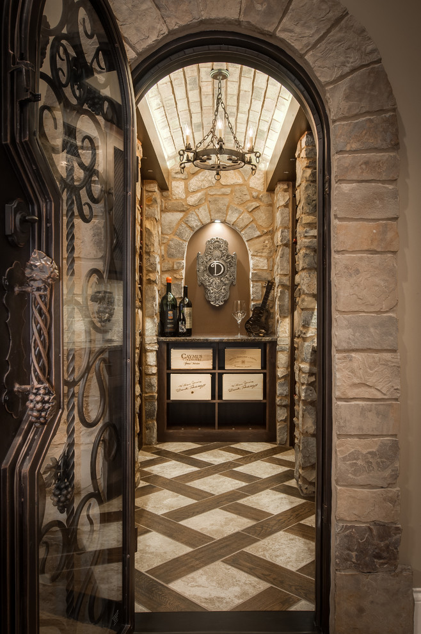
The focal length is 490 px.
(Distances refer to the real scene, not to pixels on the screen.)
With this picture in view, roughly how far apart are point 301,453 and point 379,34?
7.69 ft

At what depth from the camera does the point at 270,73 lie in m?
1.87

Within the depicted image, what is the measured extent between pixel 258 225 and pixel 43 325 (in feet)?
13.1

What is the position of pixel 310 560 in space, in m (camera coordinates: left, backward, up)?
(-0.48, -2.33, -1.16)

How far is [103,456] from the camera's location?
1524 mm

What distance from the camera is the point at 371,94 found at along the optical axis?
1.69m

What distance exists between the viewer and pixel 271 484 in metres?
3.35

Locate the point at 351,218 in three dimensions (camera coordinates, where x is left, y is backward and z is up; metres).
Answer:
(-0.49, -1.70, 0.34)

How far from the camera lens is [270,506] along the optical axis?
9.74 ft

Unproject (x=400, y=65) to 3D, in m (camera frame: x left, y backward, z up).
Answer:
(-0.67, -1.71, 0.88)

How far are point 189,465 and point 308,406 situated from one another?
1.17m

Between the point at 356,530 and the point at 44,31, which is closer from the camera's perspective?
the point at 44,31

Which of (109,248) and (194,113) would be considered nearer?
(109,248)

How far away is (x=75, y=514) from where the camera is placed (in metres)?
1.29

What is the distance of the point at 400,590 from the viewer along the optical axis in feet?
5.50

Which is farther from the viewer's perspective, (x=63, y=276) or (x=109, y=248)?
(x=109, y=248)

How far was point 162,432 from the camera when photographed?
4.39 metres

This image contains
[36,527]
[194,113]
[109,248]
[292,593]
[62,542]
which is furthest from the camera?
[194,113]

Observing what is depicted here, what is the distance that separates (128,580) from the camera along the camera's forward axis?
65.5 inches

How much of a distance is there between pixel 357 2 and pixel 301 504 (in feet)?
8.52

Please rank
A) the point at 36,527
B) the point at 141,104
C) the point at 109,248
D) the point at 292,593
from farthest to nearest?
the point at 141,104 → the point at 292,593 → the point at 109,248 → the point at 36,527

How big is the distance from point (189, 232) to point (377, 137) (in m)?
3.16

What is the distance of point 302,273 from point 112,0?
77.5 inches
